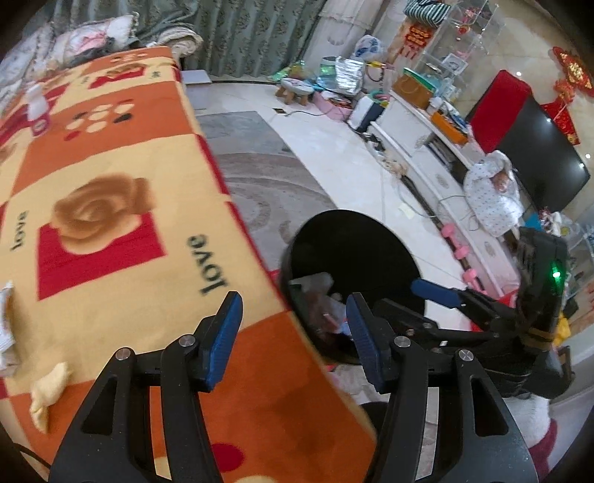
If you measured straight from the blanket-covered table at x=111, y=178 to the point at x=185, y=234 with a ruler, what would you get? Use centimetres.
13.2cm.
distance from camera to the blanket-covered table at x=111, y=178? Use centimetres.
19.7cm.
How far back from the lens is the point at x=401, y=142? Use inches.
54.5in.
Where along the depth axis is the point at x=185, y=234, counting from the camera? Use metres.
0.198m.
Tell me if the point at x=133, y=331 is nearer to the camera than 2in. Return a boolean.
False
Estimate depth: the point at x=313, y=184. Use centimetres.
107.3cm.
